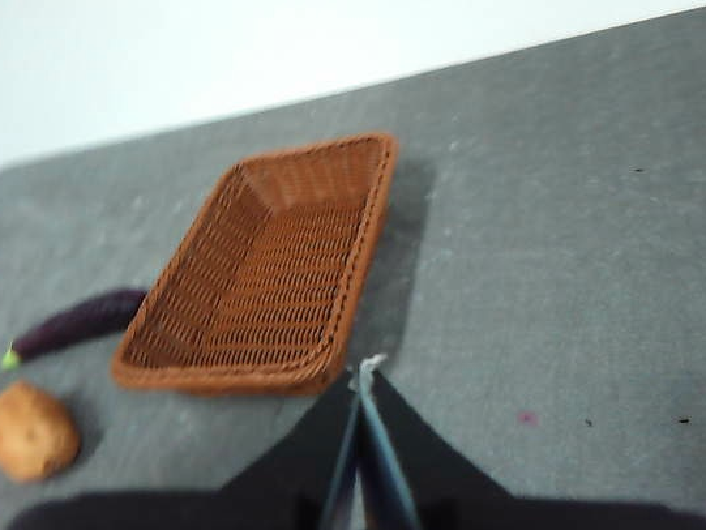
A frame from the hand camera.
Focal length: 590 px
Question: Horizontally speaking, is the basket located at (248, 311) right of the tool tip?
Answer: Nope

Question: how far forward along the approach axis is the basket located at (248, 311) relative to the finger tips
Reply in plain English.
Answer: Counting only the direction the gripper points, the basket located at (248, 311) is ahead of the jaw tips by 35.2 centimeters.

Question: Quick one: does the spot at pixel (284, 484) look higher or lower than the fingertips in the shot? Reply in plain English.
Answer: The spot at pixel (284, 484) is lower in the shot.

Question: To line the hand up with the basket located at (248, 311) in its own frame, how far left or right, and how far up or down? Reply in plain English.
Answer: In the end effector's frame, pointing the fingers straight at the basket located at (248, 311) calls for a shift of 10.4 centimeters left and 15.1 centimeters down.

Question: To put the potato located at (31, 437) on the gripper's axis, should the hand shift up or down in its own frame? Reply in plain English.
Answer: In the end effector's frame, the vertical direction toward the potato located at (31, 437) is down.

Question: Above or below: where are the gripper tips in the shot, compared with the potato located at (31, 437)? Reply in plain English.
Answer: The gripper tips appear above the potato located at (31, 437) in the shot.

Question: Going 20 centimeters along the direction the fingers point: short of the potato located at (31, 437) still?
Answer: Yep

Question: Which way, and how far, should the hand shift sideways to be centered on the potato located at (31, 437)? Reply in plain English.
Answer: The sideways correction needed to align the end effector with the potato located at (31, 437) is 25.0 centimeters left.

